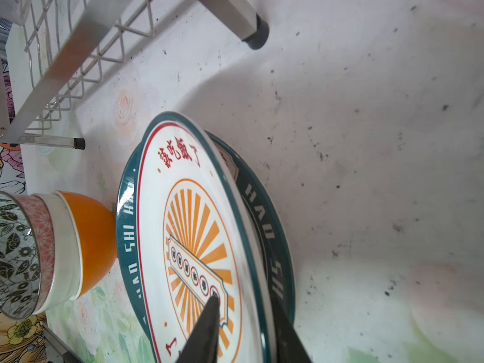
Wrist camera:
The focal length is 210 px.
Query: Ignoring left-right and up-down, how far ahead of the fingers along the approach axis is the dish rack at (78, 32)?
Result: 0.061m
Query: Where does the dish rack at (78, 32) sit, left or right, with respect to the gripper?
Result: left
